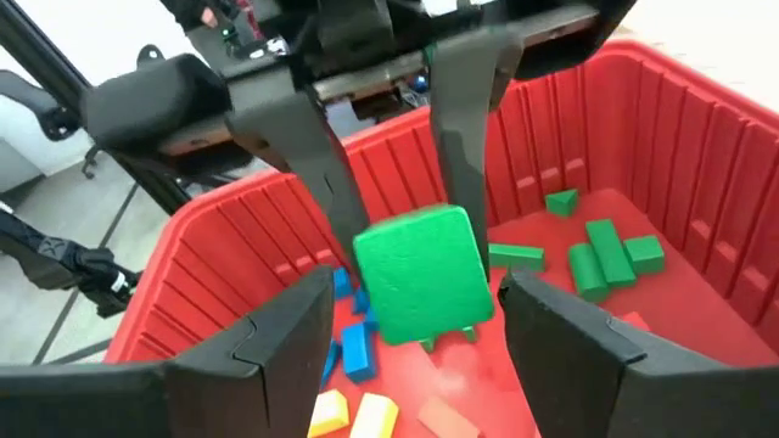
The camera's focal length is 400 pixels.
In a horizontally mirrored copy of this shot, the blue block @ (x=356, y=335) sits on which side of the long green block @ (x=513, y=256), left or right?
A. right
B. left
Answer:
A.
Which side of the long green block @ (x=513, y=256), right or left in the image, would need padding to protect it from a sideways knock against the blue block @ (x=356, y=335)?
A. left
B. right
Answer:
A.
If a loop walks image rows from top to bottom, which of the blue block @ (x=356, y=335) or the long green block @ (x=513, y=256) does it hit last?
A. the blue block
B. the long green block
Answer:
A.
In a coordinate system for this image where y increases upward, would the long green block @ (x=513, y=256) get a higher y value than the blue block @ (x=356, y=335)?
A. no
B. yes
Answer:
B.
